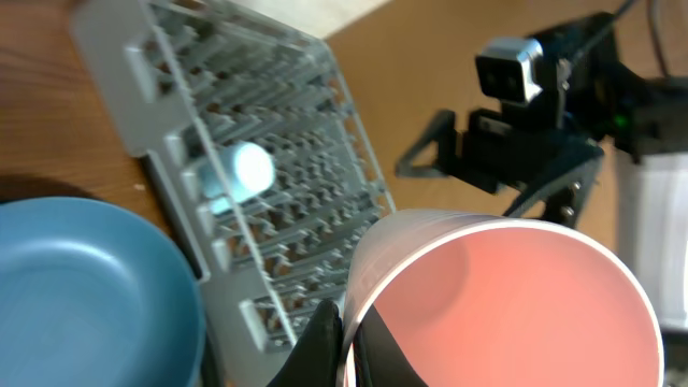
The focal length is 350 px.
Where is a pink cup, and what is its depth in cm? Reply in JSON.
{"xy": [512, 304], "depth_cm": 12.1}
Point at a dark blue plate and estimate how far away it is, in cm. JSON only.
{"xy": [103, 324], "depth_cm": 29.6}
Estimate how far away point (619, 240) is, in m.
0.344
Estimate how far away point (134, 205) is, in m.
0.362
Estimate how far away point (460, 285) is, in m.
0.144
